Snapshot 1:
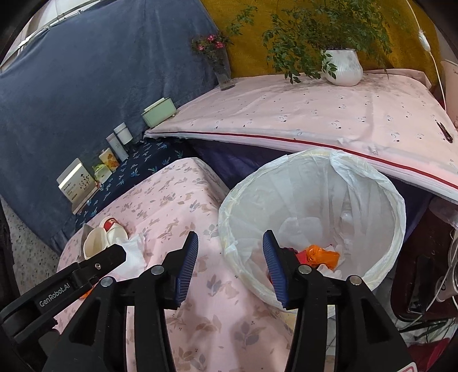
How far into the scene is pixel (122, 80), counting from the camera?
29.4 inches
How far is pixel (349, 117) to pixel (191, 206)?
14.6 inches
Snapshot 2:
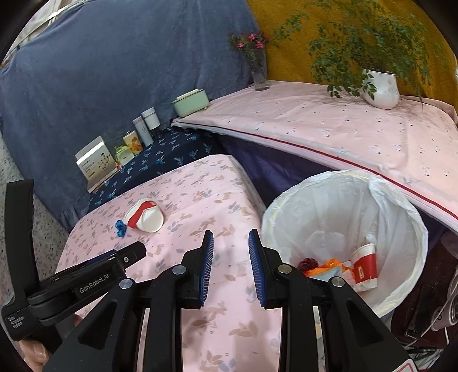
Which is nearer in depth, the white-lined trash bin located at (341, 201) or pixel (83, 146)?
the white-lined trash bin located at (341, 201)
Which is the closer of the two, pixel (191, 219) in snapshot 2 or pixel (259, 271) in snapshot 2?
pixel (259, 271) in snapshot 2
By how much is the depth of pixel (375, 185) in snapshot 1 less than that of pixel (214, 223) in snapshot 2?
4.3 inches
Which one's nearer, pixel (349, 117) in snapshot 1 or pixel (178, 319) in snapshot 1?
pixel (178, 319) in snapshot 1
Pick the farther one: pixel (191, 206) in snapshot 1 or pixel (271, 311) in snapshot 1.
pixel (191, 206) in snapshot 1
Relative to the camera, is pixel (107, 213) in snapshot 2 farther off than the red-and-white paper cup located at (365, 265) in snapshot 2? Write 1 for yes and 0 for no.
1
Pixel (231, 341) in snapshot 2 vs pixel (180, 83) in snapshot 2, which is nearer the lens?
pixel (231, 341) in snapshot 2
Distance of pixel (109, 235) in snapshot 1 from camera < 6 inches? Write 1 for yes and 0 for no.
0
